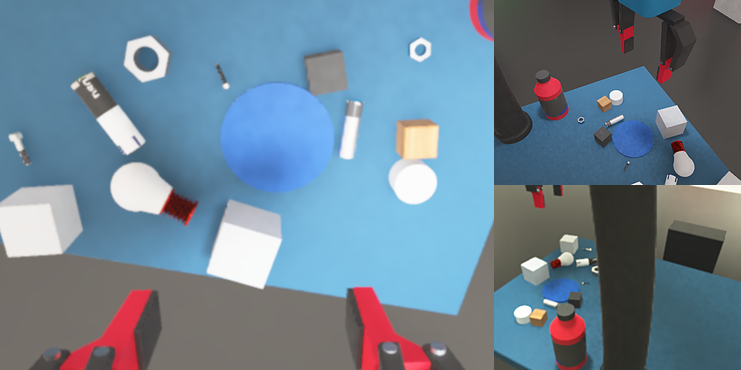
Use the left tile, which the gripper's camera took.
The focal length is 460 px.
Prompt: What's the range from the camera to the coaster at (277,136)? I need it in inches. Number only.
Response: 15.8

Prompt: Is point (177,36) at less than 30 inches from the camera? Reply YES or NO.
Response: YES

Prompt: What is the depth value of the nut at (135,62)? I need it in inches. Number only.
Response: 14.9

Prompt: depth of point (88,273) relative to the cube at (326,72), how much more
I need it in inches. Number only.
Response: 40.7

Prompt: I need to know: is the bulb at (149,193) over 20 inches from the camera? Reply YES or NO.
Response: NO

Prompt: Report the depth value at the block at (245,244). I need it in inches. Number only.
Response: 15.3

